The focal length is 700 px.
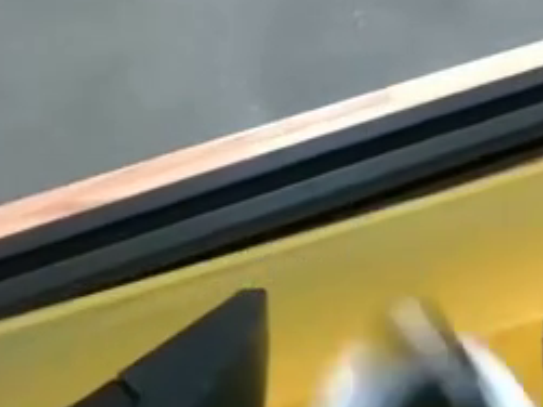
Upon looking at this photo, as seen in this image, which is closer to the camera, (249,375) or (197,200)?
(249,375)

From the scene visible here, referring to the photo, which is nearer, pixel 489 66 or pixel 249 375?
pixel 249 375

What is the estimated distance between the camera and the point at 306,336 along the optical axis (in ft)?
0.584

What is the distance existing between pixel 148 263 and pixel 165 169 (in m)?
0.029

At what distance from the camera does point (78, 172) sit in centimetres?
130.7

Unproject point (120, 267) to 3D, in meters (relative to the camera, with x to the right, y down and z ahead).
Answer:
(-0.039, 0.017, 0.193)

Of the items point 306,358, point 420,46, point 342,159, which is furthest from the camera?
point 420,46

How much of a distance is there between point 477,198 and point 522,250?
1.23 inches

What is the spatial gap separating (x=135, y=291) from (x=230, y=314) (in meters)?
0.049

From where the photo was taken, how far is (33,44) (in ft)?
4.851

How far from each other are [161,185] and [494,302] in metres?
0.098

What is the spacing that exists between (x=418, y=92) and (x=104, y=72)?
1.286 meters

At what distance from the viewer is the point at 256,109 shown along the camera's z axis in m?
1.357

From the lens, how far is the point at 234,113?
1.354 m

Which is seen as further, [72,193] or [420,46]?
[420,46]

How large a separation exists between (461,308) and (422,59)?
50.41 inches

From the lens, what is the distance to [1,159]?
4.370 ft

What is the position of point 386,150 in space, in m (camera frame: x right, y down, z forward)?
(0.035, -0.016, 0.207)

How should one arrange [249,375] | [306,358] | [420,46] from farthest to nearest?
[420,46], [306,358], [249,375]

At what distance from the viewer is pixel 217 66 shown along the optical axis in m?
1.420

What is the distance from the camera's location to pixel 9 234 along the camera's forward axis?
19.5cm

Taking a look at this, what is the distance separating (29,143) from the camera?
1.346 metres

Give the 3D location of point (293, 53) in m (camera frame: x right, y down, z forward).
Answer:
(0.049, -0.304, 1.426)
